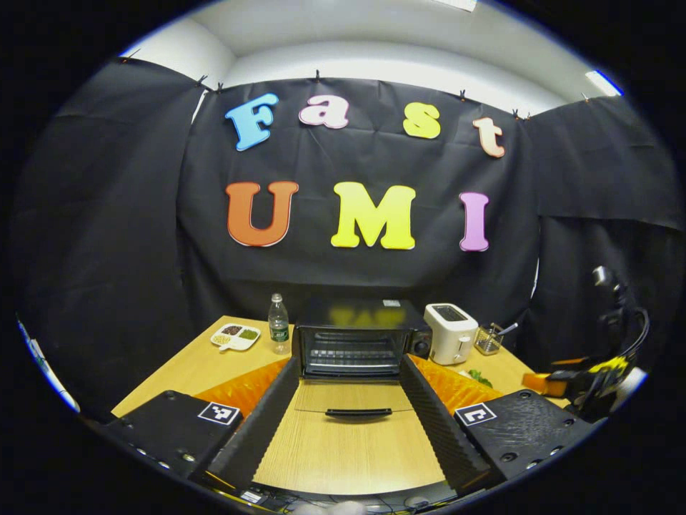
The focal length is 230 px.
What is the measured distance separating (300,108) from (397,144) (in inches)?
17.82

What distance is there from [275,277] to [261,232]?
0.205m

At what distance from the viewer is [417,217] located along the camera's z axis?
2.786 ft

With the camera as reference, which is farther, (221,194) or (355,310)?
(221,194)

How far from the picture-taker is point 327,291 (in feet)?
2.853

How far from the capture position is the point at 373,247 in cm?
85.8

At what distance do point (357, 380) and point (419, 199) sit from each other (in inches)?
29.48

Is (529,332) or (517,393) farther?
(529,332)

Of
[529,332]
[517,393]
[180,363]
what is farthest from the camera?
[529,332]

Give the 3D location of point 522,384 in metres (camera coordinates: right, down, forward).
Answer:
(0.475, 0.382, 0.367)

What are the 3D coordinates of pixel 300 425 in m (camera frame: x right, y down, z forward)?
(-0.092, 0.383, 0.333)

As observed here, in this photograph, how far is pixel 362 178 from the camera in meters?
0.826

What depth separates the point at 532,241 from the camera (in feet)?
2.631

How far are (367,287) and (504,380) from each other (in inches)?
24.46

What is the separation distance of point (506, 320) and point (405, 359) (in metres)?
1.091

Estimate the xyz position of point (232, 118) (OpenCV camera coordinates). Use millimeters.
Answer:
(-504, -709, 751)

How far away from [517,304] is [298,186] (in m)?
1.169

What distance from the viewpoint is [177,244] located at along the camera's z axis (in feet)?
2.583

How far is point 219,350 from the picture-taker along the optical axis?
56.9cm

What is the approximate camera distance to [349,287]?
0.869 m

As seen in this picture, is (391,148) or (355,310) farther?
(391,148)

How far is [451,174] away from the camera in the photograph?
81.5 cm

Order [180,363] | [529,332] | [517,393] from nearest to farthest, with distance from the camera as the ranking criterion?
1. [517,393]
2. [180,363]
3. [529,332]
